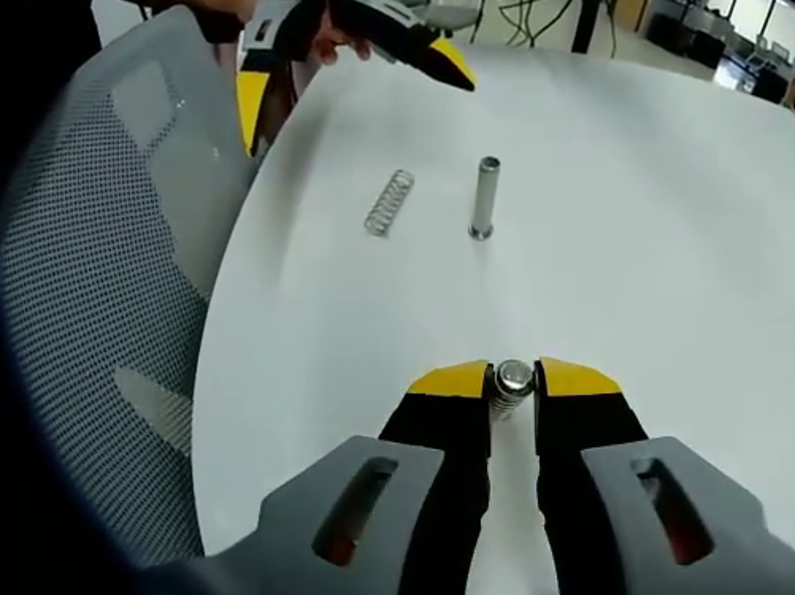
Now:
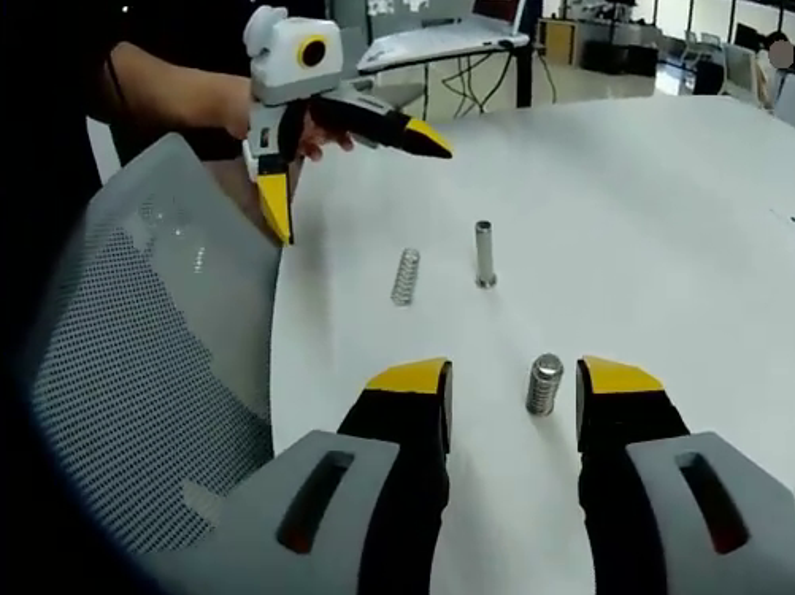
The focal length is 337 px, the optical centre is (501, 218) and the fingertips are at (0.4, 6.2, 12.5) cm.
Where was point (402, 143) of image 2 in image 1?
[422, 64]
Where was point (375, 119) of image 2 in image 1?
[398, 31]
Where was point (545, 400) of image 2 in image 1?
[505, 410]
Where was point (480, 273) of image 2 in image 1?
[474, 219]
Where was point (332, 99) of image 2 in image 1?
[356, 0]
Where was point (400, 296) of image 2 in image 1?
[377, 224]
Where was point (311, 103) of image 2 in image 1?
[331, 1]
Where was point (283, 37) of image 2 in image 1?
out of view
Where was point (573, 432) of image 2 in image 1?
[532, 438]
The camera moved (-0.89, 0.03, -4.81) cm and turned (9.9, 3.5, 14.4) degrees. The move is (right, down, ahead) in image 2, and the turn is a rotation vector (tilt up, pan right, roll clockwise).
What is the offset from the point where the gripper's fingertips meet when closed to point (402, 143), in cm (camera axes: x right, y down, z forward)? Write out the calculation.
Same point in image 1: (422, 64)
Lens distortion: too large to triangulate
Depth ≈ 25.3 cm
Right of the camera ≈ -7.8 cm
Down from the camera ≈ -5.9 cm
Offset = (right, down, depth) - fingertips = (-7.8, -5.9, 25.3) - (0.4, 6.2, 12.5) = (-8.2, -12.1, 12.8) cm
Would the fingertips close on that exact spot? no
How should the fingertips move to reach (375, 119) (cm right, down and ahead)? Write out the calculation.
Same point in image 1: (398, 31)
Lens distortion: too large to triangulate
Depth ≈ 23.7 cm
Right of the camera ≈ -9.7 cm
Down from the camera ≈ -7.5 cm
Offset = (right, down, depth) - fingertips = (-9.7, -7.5, 23.7) - (0.4, 6.2, 12.5) = (-10.1, -13.7, 11.2) cm
Would the fingertips close on that exact spot? no
